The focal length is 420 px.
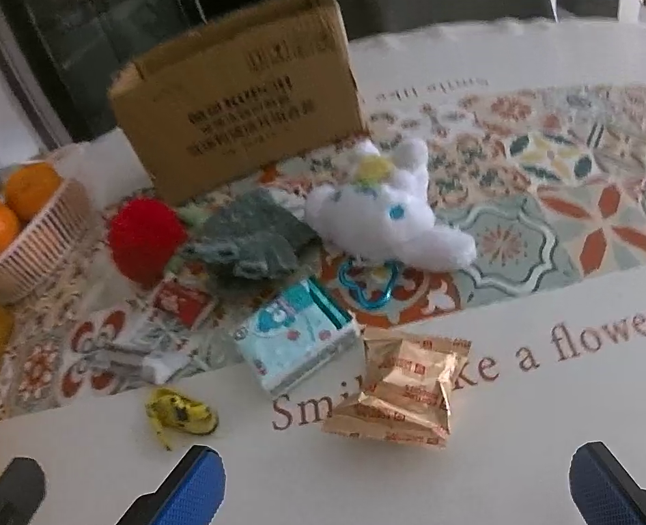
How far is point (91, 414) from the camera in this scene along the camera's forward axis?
303mm

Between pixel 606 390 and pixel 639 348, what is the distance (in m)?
0.04

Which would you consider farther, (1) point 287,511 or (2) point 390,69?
(2) point 390,69

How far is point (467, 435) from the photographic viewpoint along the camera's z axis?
8.43 inches

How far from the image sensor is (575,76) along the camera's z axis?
456mm

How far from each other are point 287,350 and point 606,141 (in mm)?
373

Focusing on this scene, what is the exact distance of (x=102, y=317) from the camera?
376 mm

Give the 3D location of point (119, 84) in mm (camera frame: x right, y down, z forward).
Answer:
(-223, -196, 388)

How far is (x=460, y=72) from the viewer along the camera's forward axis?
0.51 m

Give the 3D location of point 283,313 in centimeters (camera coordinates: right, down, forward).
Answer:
(-2.6, 3.3, 27.4)

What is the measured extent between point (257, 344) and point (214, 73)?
0.834ft

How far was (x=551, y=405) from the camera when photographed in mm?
210

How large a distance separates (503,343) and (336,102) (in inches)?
11.34

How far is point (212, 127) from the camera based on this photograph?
0.40m

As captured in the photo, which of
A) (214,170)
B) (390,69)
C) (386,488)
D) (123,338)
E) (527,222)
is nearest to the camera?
(386,488)

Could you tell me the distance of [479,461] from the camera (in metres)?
0.20

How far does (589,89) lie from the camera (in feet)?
1.40

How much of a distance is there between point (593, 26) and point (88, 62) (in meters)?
1.75

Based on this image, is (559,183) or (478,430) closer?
(478,430)

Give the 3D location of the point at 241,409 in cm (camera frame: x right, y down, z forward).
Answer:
(-5.7, 9.6, 26.8)

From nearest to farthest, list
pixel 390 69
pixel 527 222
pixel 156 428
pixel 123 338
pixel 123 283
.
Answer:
pixel 156 428
pixel 527 222
pixel 123 338
pixel 123 283
pixel 390 69

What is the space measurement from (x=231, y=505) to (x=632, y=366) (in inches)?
10.61

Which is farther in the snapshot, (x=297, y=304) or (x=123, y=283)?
(x=123, y=283)
